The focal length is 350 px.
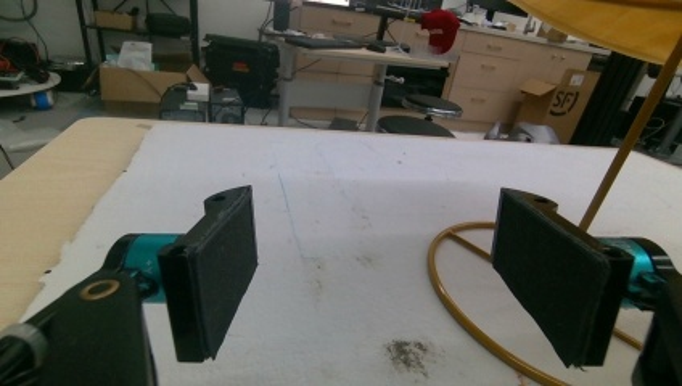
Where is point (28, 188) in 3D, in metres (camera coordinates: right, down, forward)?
(-0.259, -0.003, 0.287)

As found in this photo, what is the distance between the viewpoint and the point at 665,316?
59mm

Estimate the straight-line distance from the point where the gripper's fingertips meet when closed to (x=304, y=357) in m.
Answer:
0.095

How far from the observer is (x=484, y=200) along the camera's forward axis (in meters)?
0.357

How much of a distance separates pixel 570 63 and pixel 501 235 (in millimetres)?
3722

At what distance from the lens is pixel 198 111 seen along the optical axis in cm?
142.5

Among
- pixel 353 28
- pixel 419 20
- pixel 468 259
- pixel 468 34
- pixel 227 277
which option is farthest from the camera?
pixel 468 34

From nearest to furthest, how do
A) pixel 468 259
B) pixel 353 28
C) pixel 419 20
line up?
1. pixel 468 259
2. pixel 419 20
3. pixel 353 28

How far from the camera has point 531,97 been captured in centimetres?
299.7

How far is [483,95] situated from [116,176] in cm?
318.2

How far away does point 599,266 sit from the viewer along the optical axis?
66mm

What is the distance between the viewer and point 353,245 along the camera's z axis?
0.257 m

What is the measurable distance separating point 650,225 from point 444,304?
11.74 inches

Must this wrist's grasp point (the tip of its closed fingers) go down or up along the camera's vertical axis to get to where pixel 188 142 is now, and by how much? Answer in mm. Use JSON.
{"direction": "up", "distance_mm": 63}

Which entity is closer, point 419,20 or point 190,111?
point 190,111

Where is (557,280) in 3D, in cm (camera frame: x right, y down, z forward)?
(4.9, 2.0, 7.8)

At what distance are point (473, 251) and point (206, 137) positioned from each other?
0.310 metres

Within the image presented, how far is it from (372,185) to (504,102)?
3.197 metres

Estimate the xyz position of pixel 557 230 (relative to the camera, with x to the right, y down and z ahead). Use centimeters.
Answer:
(4.9, 0.9, 7.8)

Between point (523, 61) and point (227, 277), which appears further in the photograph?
point (523, 61)

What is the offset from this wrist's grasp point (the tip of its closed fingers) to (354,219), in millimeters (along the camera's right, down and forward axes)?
(1, 14, 175)

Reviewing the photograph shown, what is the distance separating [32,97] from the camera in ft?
6.941

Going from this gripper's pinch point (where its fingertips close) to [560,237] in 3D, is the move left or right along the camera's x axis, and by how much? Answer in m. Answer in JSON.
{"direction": "right", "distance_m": 0.039}

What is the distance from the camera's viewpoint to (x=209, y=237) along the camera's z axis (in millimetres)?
73

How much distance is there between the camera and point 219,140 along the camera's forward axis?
39.8 centimetres

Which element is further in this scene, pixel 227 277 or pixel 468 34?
pixel 468 34

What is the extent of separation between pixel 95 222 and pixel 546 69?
11.752 feet
